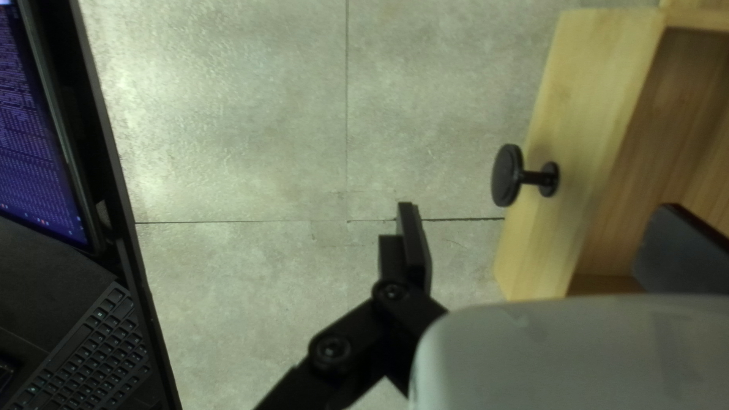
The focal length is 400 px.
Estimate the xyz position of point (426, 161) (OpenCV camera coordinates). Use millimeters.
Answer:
(49, -35, 317)

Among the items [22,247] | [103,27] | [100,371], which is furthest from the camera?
[100,371]

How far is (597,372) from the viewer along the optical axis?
6.6cm

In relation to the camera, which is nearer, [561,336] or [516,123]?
[561,336]

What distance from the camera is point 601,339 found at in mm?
72

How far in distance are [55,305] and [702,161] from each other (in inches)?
28.66

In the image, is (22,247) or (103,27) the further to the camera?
(22,247)

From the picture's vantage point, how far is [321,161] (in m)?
0.312

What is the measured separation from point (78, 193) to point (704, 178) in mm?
404

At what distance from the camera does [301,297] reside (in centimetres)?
36.5

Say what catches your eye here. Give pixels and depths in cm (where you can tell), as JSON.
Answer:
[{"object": "laptop screen", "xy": [46, 137], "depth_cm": 28.1}, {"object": "open drawer", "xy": [578, 145]}]

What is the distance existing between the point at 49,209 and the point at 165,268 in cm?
9.6

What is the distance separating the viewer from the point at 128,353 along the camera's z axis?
0.586 m

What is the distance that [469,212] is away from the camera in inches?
13.30

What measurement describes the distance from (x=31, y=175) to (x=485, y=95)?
0.350 meters

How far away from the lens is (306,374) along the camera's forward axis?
93 mm

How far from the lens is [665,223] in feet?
0.467

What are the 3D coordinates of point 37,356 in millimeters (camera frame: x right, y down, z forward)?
(-485, 223, 604)
